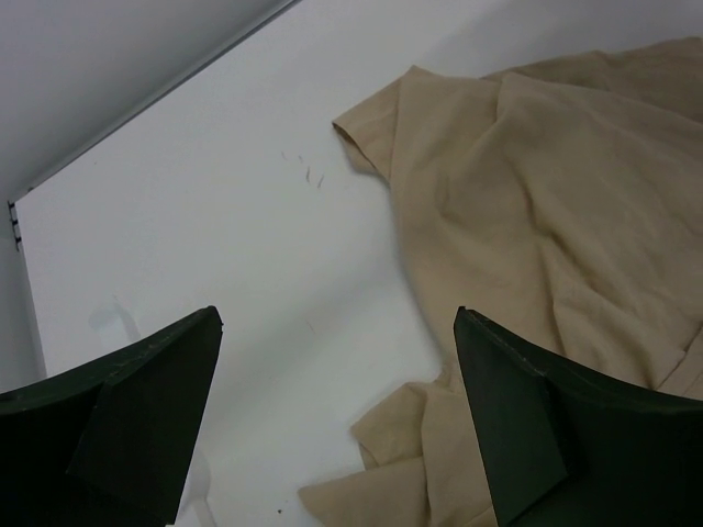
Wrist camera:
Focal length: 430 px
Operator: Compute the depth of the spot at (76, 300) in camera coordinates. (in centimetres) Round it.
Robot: Depth: 47 centimetres.
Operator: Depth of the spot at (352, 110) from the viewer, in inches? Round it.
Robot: About 17 inches from the camera.
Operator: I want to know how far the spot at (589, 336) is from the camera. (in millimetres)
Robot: Looks like 302 millimetres.
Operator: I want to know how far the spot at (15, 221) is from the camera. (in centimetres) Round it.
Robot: Around 57 centimetres.
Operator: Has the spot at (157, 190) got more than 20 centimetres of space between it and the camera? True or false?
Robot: true
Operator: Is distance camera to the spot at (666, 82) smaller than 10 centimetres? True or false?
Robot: false
